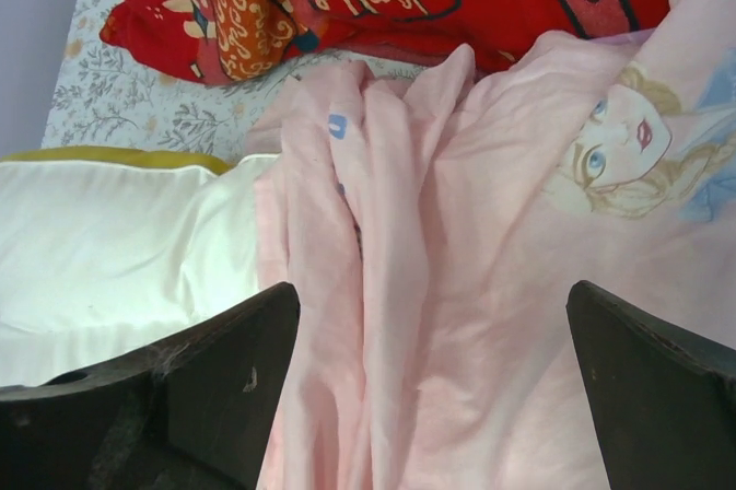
[request] If you faced the camera, which of your ears, left or right, would be farther from the pillow at x=113, y=259? Answer in JSON.
[reply] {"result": "left"}
[request] If I flick the pillow at x=113, y=259 sideways toward whichever left-or-right border of the image is closest, does it go left or right? Answer in JSON.
[reply] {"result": "left"}
